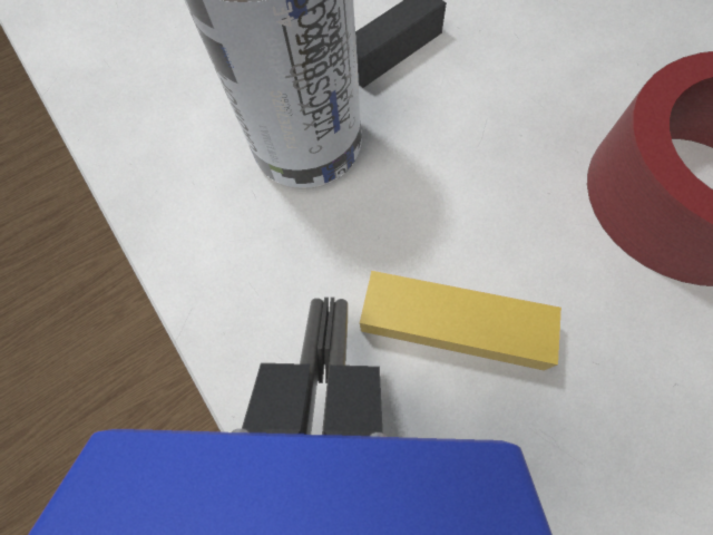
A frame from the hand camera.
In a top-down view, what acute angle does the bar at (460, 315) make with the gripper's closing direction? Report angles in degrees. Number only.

11

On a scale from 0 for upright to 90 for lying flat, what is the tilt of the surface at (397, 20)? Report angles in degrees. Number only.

90

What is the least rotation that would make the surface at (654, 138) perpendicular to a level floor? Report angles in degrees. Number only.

90

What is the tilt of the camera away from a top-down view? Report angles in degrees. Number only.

22

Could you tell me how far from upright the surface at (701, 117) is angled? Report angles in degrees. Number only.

0

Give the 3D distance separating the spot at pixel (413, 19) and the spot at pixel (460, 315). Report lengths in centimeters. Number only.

18.9

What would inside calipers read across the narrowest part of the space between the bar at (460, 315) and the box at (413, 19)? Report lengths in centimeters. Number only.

13.3

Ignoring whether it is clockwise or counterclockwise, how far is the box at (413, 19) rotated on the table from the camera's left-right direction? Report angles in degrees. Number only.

40

